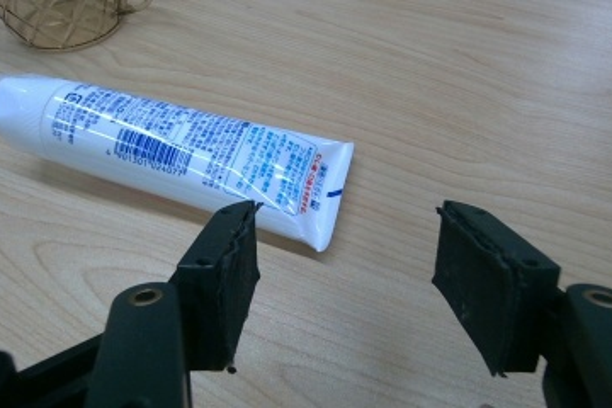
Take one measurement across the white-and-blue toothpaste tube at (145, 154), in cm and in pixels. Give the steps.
Actual size ~ 3.9 cm
Endpoints: (138, 187), (158, 101)
Size in the image = sqrt((158 - 138)**2 + (187 - 101)**2) = 88 px
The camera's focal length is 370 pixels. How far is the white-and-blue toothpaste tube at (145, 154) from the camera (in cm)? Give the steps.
Distance from the camera = focal length * actual size / size in the image = 370 * 3.9 / 88 = 16.4 cm
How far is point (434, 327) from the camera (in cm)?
14.1
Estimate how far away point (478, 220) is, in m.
0.089
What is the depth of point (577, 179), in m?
0.184
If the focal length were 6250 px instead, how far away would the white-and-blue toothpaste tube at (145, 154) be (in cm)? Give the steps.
Distance from the camera = focal length * actual size / size in the image = 6250 * 3.9 / 88 = 277.0 cm
